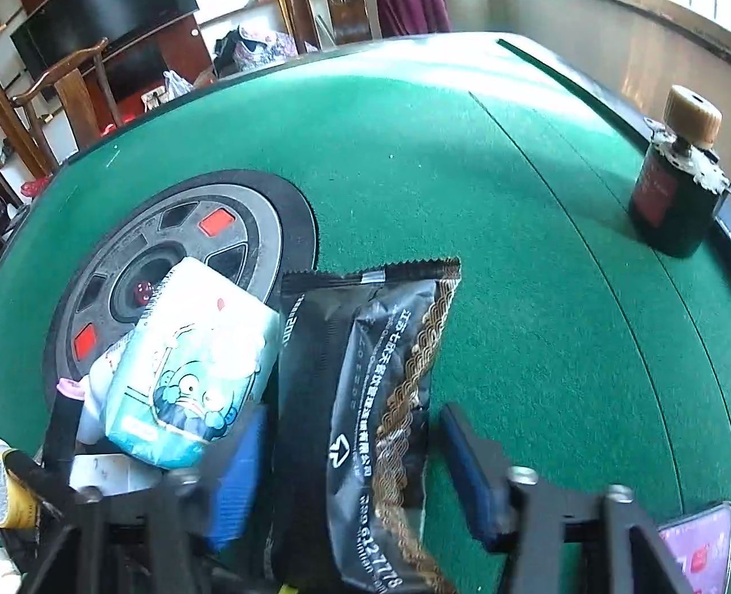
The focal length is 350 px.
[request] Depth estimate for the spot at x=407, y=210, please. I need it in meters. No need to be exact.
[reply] 0.19 meters.
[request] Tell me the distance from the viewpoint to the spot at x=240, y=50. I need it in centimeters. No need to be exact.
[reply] 129 centimeters.
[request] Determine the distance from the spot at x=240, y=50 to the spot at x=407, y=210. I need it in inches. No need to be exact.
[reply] 67 inches.
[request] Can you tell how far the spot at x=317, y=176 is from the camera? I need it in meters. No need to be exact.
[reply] 0.23 meters.
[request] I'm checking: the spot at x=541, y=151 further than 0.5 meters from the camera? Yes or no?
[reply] No.
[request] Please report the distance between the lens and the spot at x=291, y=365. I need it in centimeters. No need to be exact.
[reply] 11 centimeters.
